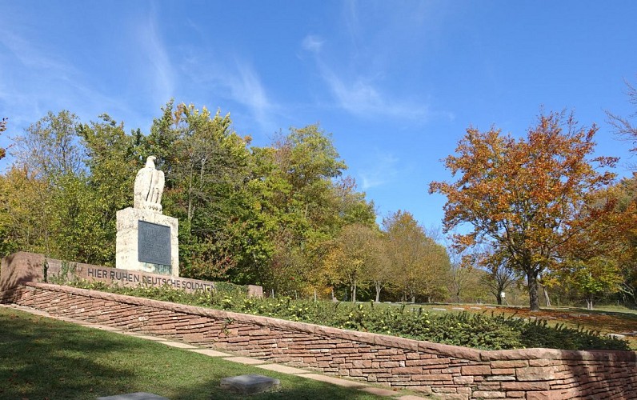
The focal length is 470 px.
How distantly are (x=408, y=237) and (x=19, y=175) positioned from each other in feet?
101

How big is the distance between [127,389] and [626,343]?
9.89m

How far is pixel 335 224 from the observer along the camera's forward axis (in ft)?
127

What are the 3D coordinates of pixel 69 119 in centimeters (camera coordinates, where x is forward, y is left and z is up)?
(3106, 1652, 533)

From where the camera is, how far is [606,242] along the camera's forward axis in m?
19.1

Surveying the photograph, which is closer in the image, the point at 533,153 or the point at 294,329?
the point at 294,329

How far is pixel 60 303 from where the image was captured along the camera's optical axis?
36.5 feet

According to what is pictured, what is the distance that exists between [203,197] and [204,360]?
18.4 m

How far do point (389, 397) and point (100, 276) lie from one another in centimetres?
969

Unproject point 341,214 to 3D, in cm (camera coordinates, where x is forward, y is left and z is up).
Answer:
(4262, -207, -127)

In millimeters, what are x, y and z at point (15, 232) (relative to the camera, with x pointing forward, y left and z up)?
(25453, 16447, -1760)

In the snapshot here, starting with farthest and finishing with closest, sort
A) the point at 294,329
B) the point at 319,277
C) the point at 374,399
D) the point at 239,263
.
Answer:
the point at 319,277, the point at 239,263, the point at 294,329, the point at 374,399

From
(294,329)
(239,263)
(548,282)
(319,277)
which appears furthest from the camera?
(319,277)

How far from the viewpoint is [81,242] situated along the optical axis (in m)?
18.8

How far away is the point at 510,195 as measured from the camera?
771 inches

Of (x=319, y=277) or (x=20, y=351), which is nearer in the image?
(x=20, y=351)

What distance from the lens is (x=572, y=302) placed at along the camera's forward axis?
5303 centimetres

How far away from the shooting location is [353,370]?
7.95 m

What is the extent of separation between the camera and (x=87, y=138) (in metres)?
27.9

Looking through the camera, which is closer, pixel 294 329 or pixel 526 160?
pixel 294 329

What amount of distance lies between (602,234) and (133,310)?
1744 cm

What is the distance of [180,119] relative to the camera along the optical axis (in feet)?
104

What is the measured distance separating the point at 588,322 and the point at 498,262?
207 inches
